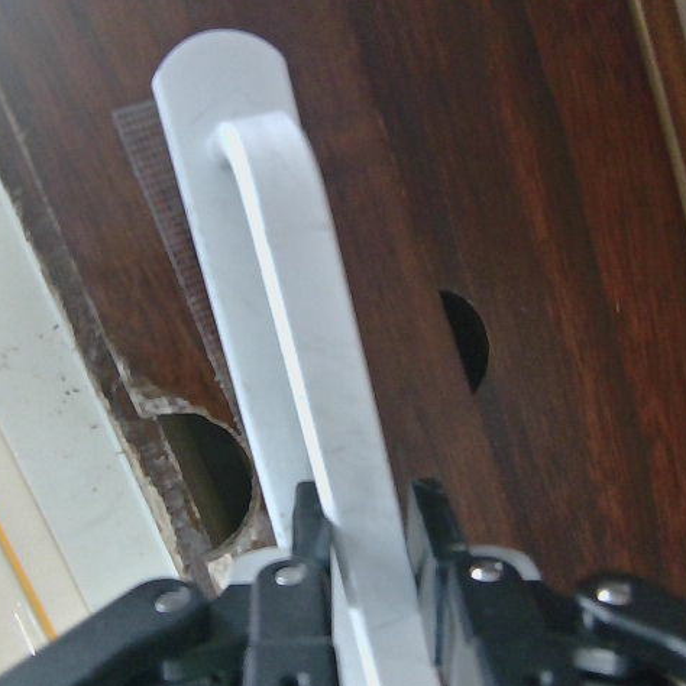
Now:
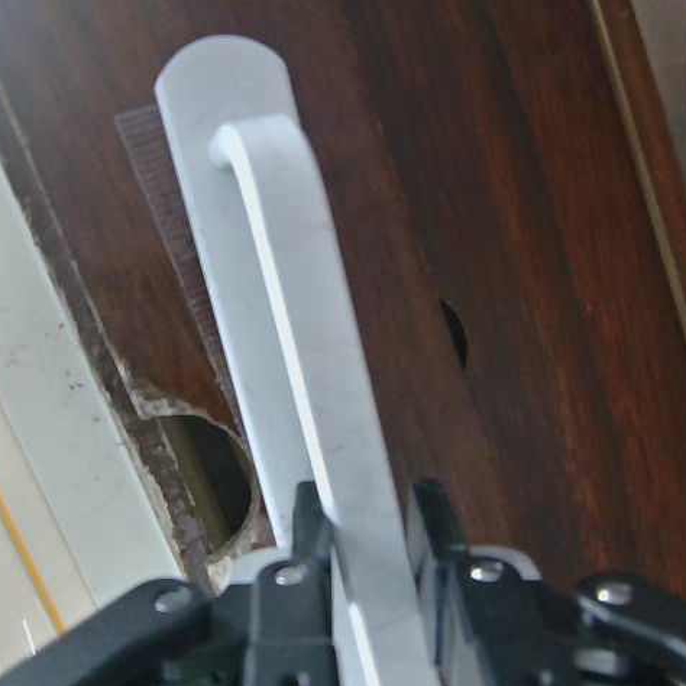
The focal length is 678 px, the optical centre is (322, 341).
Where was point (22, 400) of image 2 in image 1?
[14, 406]
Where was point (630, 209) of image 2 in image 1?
[663, 201]
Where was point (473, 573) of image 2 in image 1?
on the gripper
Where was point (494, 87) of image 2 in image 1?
[521, 69]
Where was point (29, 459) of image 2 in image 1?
[23, 469]
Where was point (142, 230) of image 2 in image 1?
[142, 227]
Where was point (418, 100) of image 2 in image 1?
[440, 83]
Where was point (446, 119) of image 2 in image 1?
[469, 104]
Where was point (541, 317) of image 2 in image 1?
[567, 317]
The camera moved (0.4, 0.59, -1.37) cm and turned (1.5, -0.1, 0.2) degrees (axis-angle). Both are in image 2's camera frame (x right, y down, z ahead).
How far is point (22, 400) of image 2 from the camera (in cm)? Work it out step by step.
Match in image 1: (14, 406)
Lens distortion: small
Corrected for the turn = (14, 406) rotated by (-1.5, 0.1, -0.2) degrees = (15, 425)
Parallax in y = 425 - 400 = 25 px
Pixels from centre = 425 - 341 = 84 px
Depth = (focal length · move down - pixels from centre · move ahead) / parallax = (678 · 0.59 - 84 · (-1.37)) / 25 = (400.02 - (-115.08)) / 25 = 515.1 / 25 = 20.6 cm
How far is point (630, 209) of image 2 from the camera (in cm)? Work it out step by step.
Match in image 1: (663, 201)
Lens distortion: small
Corrected for the turn = (663, 201) rotated by (-1.5, 0.1, -0.2) degrees = (662, 218)
Parallax in x = 662 - 630 = 32 px
Pixels from centre = 662 - 322 = 340 px
Depth = (focal length · move right - pixels from centre · move ahead) / parallax = (678 · 0.4 - 340 · (-1.37)) / 32 = (271.2 - (-465.8)) / 32 = 737 / 32 = 23.0 cm
